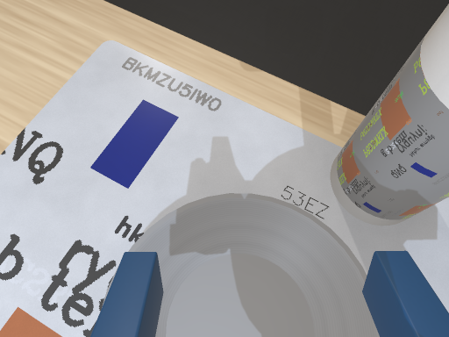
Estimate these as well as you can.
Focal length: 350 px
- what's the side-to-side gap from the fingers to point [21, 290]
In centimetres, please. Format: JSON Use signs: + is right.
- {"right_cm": -13}
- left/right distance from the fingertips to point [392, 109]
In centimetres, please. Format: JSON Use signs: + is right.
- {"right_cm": 7}
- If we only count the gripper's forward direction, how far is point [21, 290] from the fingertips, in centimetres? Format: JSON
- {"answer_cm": 7}
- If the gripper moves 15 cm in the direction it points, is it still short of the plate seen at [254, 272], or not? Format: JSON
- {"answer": false}
